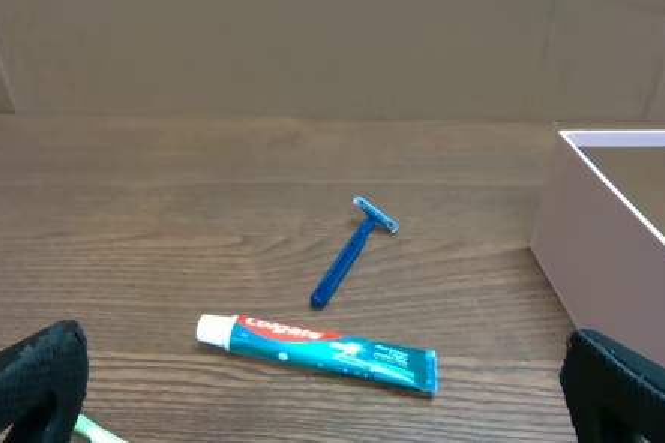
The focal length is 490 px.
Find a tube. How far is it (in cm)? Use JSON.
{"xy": [321, 350], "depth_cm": 28.3}
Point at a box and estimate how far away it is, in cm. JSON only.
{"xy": [662, 287], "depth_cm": 23.2}
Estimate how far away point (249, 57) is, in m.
0.58
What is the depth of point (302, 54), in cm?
58.0
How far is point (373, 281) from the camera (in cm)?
35.8
